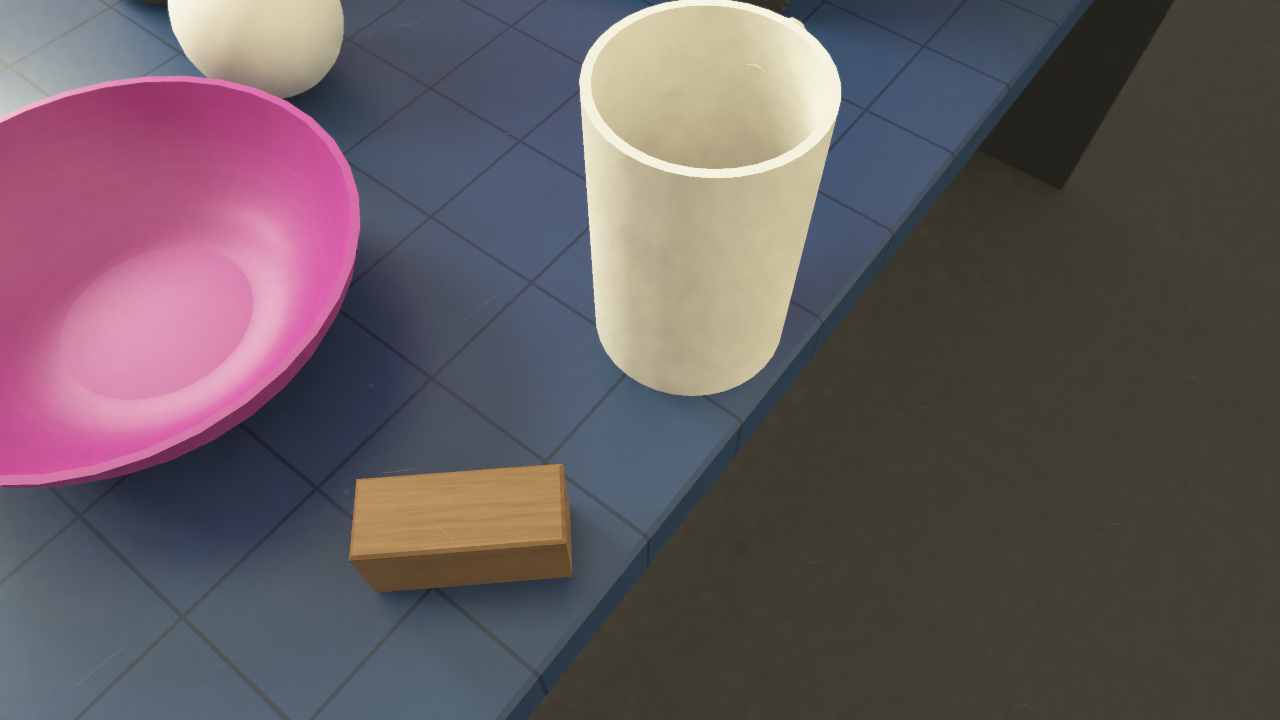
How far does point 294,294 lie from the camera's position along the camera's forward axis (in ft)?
1.057

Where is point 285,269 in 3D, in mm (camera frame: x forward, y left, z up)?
(330, 133, 34)

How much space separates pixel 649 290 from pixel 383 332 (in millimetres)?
115

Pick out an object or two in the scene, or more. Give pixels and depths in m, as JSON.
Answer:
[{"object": "mug", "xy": [700, 229], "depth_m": 0.233}]

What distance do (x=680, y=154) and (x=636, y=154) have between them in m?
0.084

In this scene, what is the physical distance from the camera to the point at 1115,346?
41.60 inches

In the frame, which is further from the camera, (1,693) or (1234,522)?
(1234,522)

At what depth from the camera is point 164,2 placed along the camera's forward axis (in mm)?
414

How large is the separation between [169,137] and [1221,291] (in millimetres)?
1186

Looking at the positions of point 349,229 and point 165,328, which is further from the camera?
point 165,328

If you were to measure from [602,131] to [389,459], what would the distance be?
13.8 cm

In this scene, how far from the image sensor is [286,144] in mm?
330

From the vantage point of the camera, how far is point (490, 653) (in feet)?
0.861

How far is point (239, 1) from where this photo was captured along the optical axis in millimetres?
333

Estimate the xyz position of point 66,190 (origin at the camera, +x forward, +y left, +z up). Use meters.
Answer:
(0.334, 0.218, 0.064)

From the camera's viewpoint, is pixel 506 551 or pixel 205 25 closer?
pixel 506 551

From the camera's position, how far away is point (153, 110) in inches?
13.18

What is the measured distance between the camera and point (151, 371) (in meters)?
0.309
